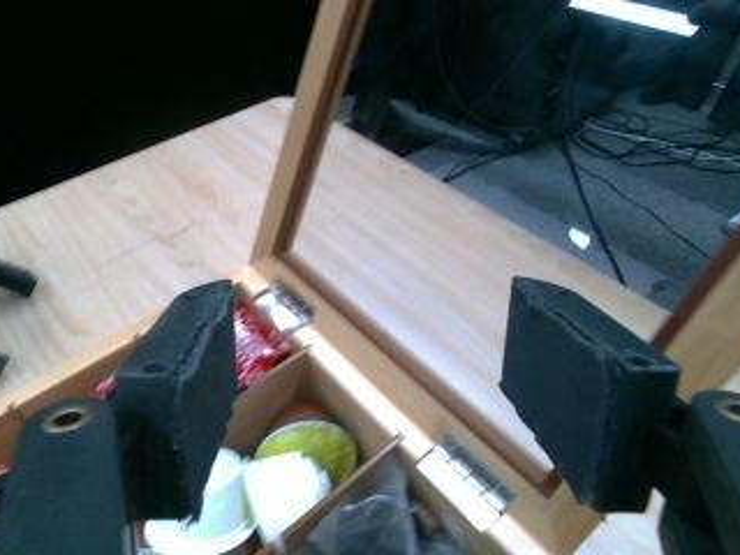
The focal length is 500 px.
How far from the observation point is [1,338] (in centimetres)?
36.0

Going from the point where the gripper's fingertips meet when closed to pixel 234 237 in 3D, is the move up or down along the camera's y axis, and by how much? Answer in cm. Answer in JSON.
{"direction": "up", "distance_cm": 4.3}

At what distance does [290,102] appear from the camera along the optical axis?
625 millimetres

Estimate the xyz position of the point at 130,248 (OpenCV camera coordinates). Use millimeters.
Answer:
(-214, -26, 433)

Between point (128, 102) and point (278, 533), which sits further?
point (128, 102)

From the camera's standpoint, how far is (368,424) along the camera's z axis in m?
0.25

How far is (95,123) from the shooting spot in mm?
1072

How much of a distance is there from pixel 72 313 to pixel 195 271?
0.10 m

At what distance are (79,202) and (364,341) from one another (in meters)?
0.38

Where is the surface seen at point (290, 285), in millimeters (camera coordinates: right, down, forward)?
(-47, 5, 292)

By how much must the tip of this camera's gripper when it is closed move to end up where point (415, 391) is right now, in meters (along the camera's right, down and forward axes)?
(0.021, 0.048, 0.128)

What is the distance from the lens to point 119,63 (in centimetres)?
104.8

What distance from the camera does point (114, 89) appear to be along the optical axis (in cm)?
106.6

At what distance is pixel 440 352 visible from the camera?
0.25 meters

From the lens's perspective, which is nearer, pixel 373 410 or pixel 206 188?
pixel 373 410

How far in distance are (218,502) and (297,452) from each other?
44mm

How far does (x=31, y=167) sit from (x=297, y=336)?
3.461 feet

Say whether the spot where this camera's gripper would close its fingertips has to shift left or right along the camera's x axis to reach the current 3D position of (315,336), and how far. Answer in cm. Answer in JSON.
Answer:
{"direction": "left", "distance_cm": 3.0}

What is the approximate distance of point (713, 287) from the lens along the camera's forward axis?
162mm

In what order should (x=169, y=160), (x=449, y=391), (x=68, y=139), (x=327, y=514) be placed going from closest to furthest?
(x=327, y=514)
(x=449, y=391)
(x=169, y=160)
(x=68, y=139)

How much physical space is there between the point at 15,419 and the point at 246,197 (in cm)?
29.2

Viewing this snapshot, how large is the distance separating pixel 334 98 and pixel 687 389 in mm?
199

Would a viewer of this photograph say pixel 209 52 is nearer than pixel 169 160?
No

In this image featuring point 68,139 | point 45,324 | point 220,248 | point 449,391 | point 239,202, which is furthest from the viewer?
point 68,139

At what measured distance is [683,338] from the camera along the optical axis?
168mm

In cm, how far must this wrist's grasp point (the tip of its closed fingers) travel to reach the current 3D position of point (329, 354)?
15.9

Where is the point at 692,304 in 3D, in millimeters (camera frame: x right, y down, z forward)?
(101, 8, 166)
